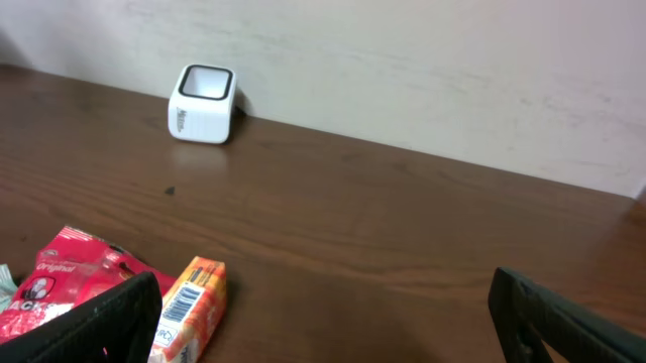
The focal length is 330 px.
[INFO] TCP approach distance the package at column 196, row 296: 90 mm.
[INFO] fingertip-to-package at column 196, row 296 lateral offset: Left: 82 mm.
